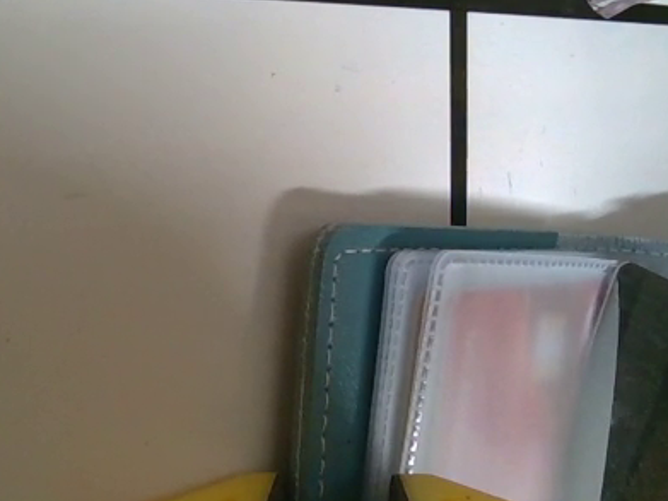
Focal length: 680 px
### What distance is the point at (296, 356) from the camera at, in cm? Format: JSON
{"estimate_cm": 9.3}

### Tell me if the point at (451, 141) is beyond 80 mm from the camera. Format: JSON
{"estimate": true}

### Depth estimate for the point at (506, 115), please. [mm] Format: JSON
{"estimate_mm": 114}

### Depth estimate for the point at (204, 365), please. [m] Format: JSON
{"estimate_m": 0.084}

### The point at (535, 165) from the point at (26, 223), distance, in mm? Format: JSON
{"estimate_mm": 86}

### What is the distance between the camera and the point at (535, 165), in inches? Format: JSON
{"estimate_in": 4.8}

